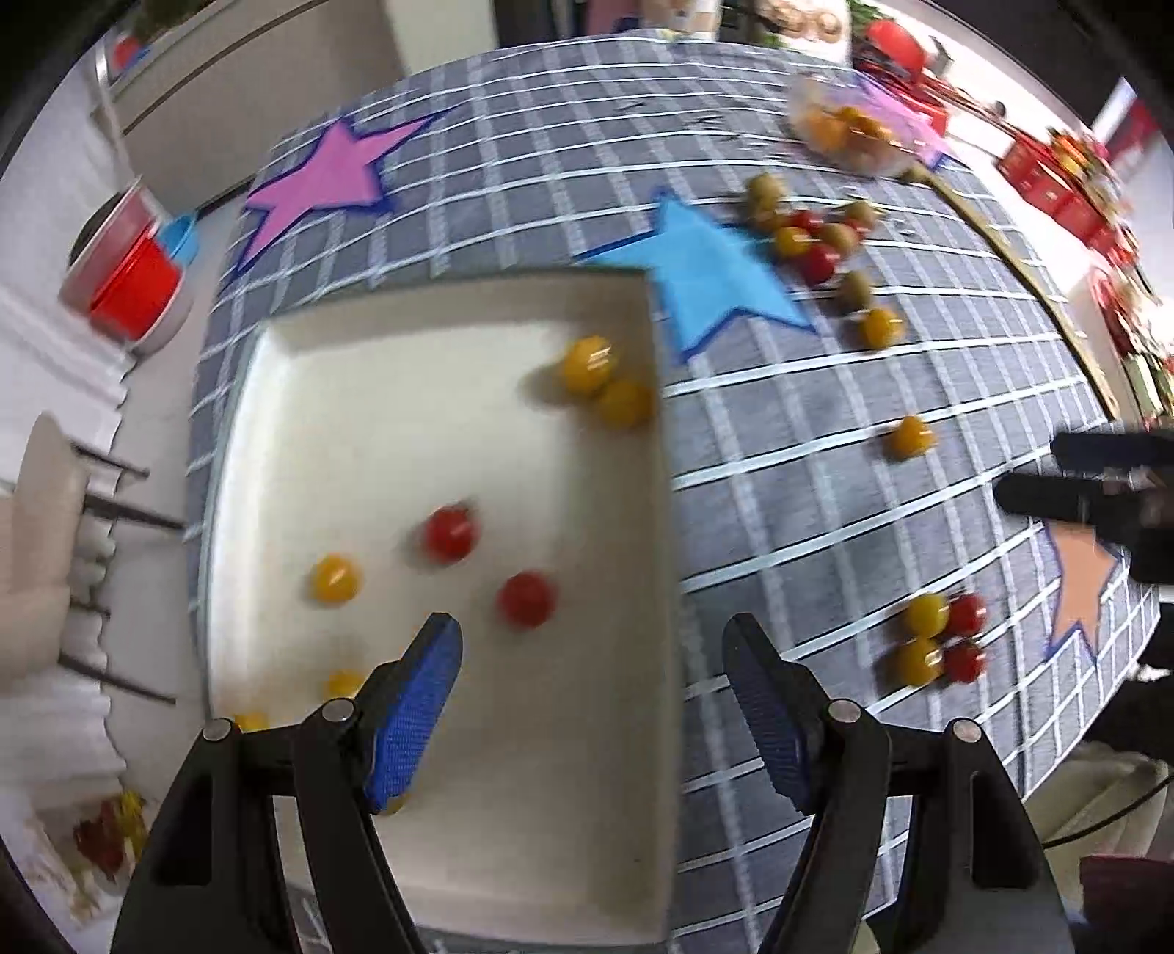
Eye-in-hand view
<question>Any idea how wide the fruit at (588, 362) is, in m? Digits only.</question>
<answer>0.021</answer>
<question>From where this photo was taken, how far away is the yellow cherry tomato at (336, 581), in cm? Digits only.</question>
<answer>16.5</answer>
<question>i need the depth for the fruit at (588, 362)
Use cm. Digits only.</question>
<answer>18.4</answer>
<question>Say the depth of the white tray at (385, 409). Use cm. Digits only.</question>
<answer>20.4</answer>
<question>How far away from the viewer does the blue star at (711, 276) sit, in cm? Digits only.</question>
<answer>22.1</answer>
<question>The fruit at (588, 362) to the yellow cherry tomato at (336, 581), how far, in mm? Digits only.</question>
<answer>141</answer>
